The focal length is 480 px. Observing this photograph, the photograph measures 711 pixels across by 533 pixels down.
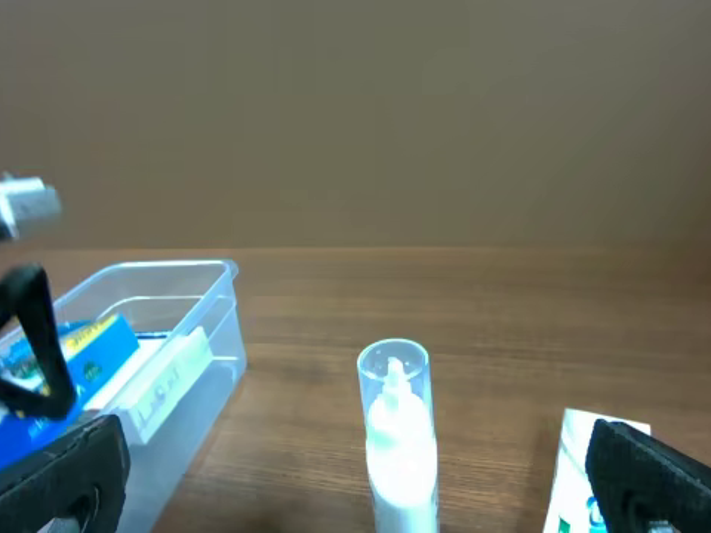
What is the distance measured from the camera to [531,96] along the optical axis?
19.78 inches

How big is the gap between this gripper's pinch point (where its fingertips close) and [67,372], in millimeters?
214

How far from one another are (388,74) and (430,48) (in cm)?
5.2

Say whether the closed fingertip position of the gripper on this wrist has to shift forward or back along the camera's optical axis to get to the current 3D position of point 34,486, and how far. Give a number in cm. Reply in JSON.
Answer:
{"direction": "back", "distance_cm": 2.6}

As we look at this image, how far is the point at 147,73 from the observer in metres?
0.600

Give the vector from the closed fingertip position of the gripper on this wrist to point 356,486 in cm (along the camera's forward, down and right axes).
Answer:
(20.7, 10.4, -0.2)

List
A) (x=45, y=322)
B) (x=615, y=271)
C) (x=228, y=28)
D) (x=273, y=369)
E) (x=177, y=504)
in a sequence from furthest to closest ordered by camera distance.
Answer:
(x=228, y=28) → (x=615, y=271) → (x=273, y=369) → (x=177, y=504) → (x=45, y=322)

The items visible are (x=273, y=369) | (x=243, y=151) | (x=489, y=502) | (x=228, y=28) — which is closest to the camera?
(x=489, y=502)

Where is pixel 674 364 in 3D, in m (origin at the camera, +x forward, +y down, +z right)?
(0.363, 0.077, 0.248)

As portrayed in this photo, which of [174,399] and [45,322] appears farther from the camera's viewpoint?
[174,399]

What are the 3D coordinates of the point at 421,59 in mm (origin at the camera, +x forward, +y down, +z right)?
(512, -222, 71)

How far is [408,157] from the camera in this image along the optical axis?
0.569m

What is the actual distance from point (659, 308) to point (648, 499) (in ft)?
1.396

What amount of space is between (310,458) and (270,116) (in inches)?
16.27

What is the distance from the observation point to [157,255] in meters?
0.719

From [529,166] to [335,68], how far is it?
24.5cm

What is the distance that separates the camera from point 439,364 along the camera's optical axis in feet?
1.312

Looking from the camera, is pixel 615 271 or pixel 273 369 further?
pixel 615 271

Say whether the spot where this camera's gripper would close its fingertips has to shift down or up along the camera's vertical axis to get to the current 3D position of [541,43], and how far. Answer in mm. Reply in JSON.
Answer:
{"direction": "up", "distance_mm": 260}

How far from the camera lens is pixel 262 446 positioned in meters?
0.344

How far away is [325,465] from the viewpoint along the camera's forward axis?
1.049ft

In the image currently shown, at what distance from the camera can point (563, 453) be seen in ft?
0.949

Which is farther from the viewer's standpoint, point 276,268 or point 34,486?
point 276,268

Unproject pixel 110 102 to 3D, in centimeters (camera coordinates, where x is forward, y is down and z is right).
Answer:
(63.5, -21.5, -32.1)

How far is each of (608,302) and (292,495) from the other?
33.5 cm

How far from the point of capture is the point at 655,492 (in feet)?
0.242

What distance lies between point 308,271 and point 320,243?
7.3 cm
